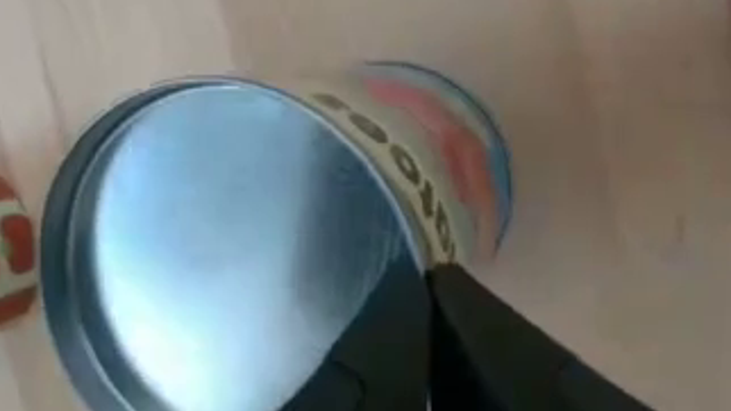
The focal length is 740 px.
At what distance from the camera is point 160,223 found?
123mm

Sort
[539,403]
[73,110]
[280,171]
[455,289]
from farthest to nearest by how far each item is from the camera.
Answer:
[73,110] → [280,171] → [455,289] → [539,403]

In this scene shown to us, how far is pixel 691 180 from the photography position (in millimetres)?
177

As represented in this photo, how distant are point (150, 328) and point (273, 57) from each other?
10.3 centimetres

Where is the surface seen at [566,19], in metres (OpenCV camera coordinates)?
(0.050, -0.046, 0.178)

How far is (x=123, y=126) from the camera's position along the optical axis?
0.120 metres

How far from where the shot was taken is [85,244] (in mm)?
127

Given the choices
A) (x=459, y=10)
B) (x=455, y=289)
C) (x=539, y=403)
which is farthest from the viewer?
(x=459, y=10)

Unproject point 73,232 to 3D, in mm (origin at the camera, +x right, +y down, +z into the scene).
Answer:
(-50, 5, 126)

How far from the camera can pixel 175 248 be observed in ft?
0.402

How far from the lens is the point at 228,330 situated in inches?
4.80

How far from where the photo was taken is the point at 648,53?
174 mm

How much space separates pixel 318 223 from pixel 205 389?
3.5 cm

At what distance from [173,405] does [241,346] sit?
17 mm

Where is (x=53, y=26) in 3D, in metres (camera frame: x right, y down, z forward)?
(-0.099, -0.057, 0.230)

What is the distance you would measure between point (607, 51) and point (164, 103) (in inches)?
4.37

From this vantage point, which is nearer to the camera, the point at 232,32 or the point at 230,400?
the point at 230,400

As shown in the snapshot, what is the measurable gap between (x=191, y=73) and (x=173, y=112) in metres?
0.103

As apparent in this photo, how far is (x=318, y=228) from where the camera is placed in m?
0.115

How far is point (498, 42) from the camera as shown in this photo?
7.29 inches

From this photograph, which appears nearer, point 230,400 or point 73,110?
point 230,400

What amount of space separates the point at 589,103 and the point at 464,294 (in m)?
0.108

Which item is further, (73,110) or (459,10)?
(73,110)
